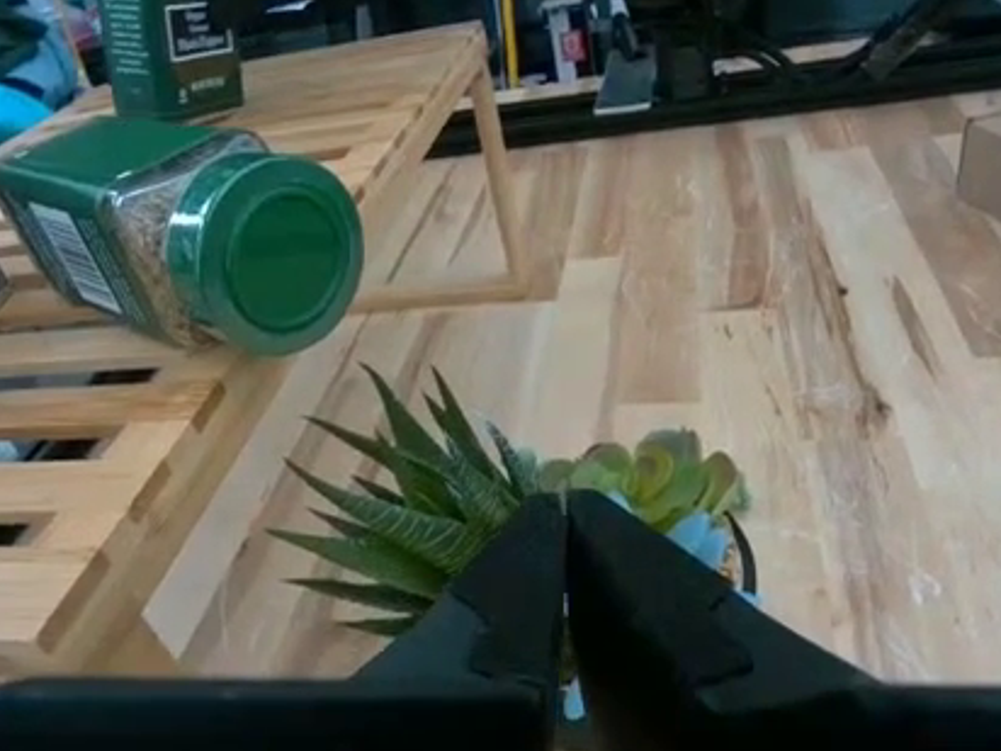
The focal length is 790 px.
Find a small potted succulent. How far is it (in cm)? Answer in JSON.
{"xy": [414, 526], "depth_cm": 23.8}
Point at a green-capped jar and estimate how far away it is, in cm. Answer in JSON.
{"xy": [193, 232], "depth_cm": 16.5}
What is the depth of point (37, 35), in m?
1.325
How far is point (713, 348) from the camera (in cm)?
44.8
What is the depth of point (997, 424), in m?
0.357
